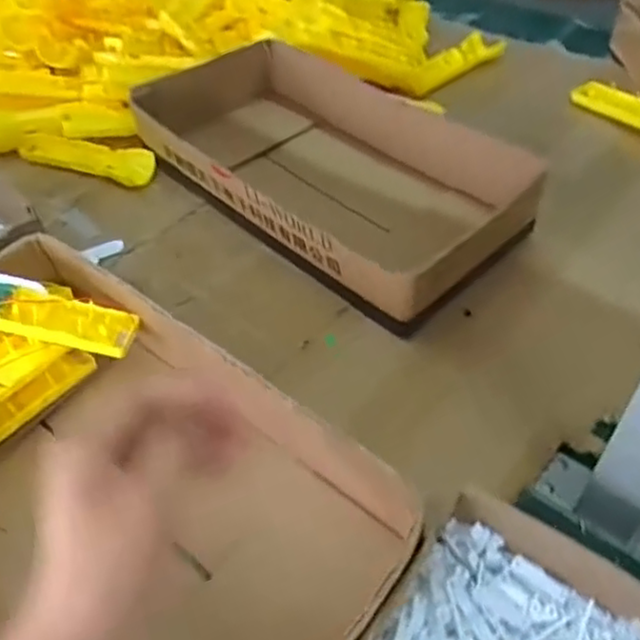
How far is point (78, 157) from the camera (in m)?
0.76
